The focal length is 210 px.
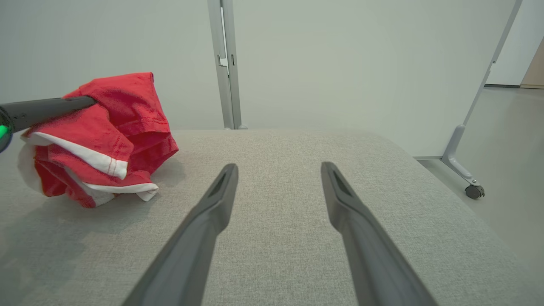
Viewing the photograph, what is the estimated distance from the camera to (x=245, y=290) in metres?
0.190

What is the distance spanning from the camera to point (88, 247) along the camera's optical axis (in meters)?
0.217

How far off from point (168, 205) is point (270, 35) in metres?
0.599

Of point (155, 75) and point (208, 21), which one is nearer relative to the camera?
point (208, 21)

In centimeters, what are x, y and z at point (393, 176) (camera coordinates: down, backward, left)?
(3.8, -33.2, -19.3)

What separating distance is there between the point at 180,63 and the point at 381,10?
655mm

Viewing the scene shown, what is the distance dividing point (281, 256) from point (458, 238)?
206 millimetres

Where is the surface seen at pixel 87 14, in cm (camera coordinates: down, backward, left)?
(-41.4, -59.6, 55.6)

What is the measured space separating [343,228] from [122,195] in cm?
30.9

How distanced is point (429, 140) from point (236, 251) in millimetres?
953

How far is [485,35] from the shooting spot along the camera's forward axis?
2.167 ft

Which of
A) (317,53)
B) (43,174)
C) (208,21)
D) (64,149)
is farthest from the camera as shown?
(317,53)

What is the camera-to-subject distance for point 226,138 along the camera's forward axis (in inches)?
17.41

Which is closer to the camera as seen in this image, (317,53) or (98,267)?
(98,267)

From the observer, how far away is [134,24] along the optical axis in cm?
61.8

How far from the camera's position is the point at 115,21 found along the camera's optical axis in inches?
24.08

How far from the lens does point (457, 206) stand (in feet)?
0.919

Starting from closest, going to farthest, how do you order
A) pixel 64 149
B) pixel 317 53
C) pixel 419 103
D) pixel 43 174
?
pixel 64 149, pixel 43 174, pixel 317 53, pixel 419 103

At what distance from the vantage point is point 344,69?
0.712 meters

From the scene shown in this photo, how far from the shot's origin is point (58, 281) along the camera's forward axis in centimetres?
19.0

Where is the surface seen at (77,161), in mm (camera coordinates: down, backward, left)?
(9, -193, 186)

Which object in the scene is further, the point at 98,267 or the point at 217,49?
the point at 217,49

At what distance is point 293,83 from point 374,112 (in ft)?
1.092
